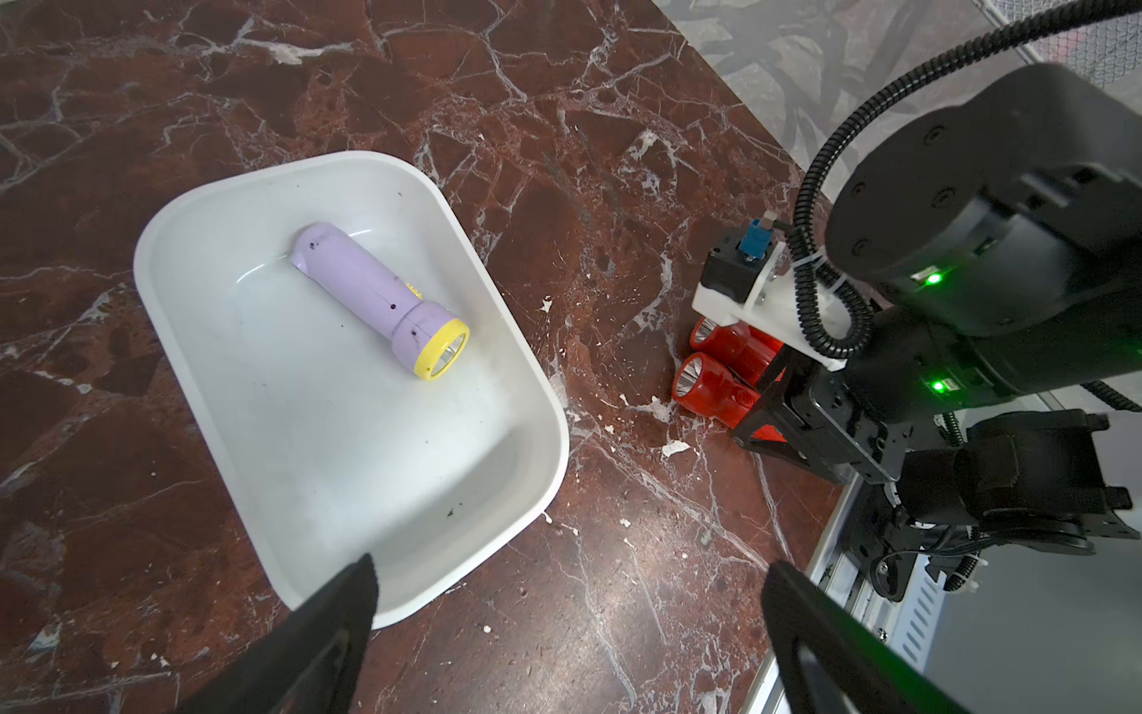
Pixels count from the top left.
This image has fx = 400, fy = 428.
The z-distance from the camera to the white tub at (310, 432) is 0.26 metres.
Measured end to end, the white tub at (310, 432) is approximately 0.25 metres.
